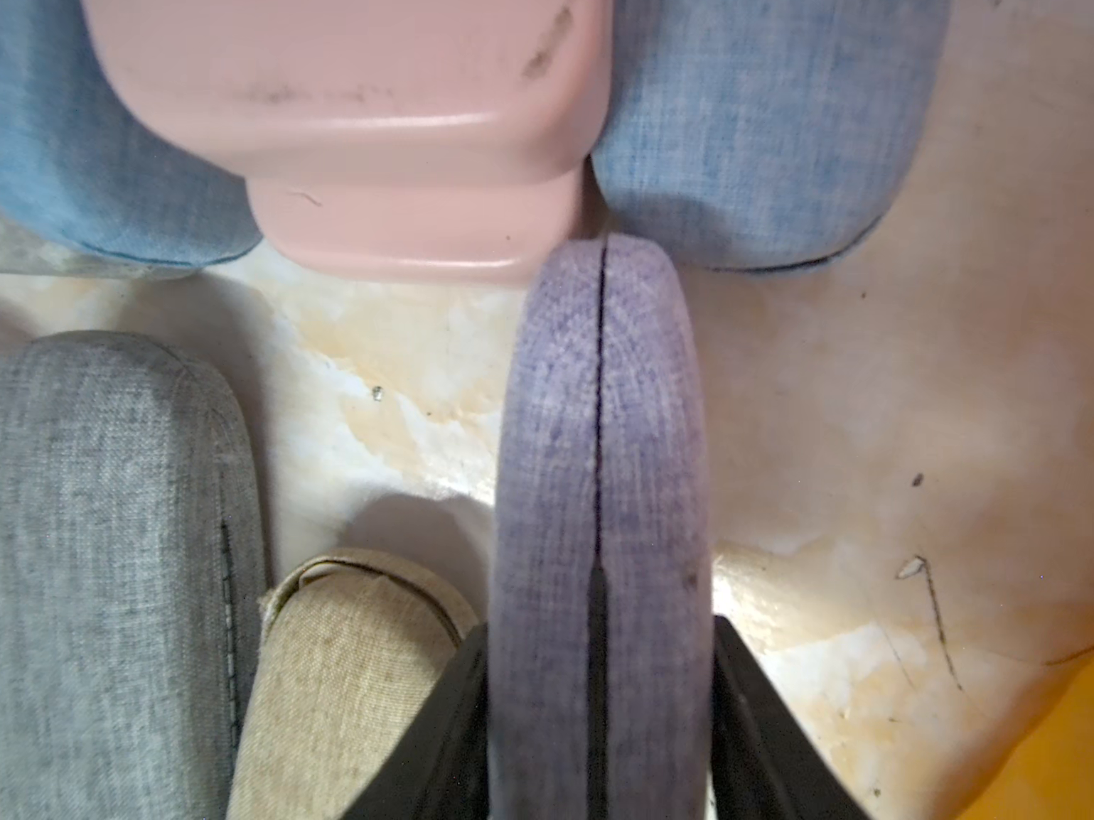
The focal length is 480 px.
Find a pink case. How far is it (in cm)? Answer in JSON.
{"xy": [399, 99], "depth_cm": 6.1}
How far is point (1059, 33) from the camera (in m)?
0.10
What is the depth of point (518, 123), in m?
0.06
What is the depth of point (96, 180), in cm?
7.9
